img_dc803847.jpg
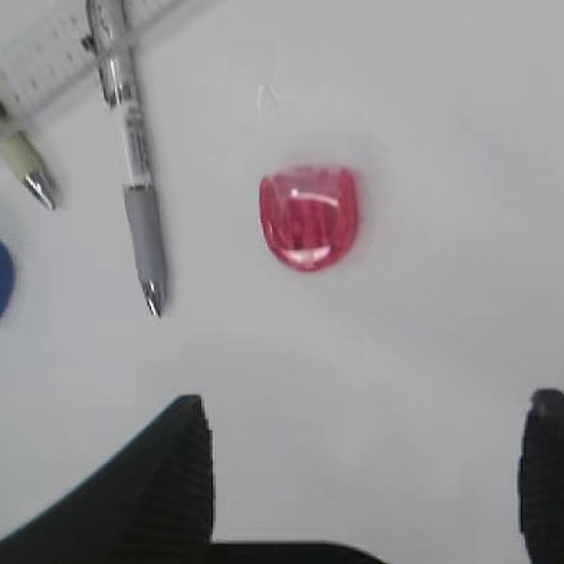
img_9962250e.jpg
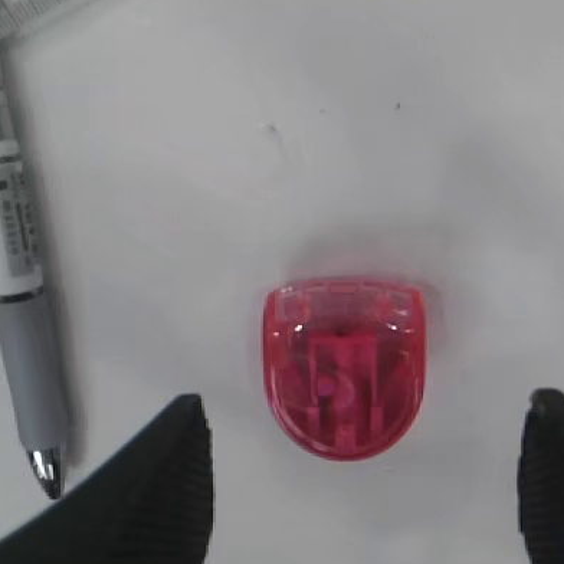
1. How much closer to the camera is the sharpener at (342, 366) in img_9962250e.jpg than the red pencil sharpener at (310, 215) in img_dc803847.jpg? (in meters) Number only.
0.117
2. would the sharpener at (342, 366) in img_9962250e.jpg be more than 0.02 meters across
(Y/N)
Y
